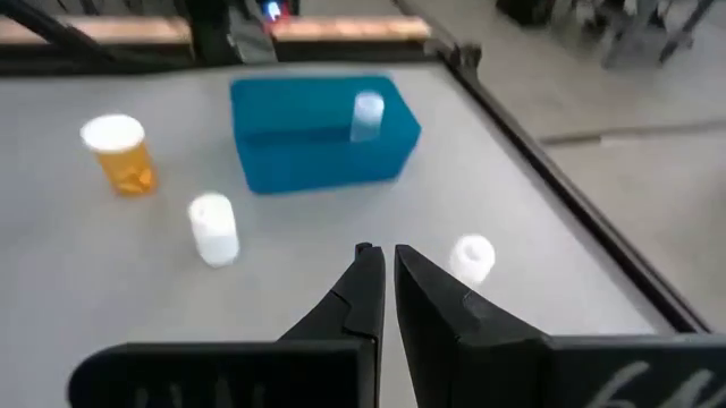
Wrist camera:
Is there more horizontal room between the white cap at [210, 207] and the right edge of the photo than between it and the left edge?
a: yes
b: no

a

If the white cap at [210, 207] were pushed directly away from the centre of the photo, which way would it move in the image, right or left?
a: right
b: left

b

